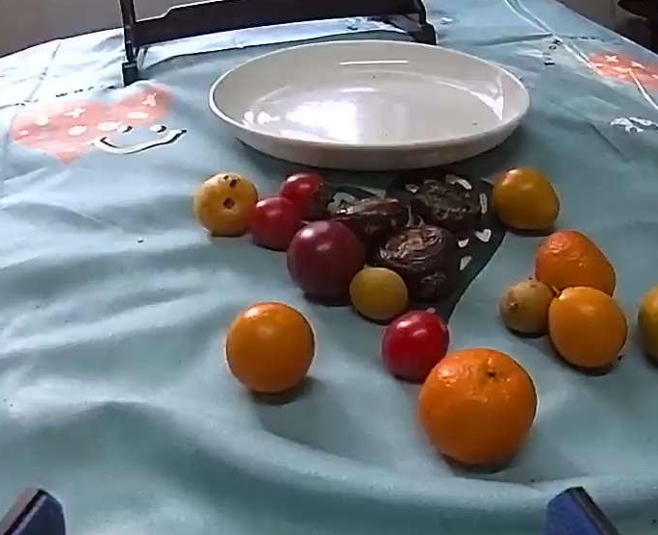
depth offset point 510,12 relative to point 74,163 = 12.8 in
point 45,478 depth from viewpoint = 8.5 in
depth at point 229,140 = 18.0 in
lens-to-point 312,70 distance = 21.5 in
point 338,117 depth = 18.6 in
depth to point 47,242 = 13.9 in
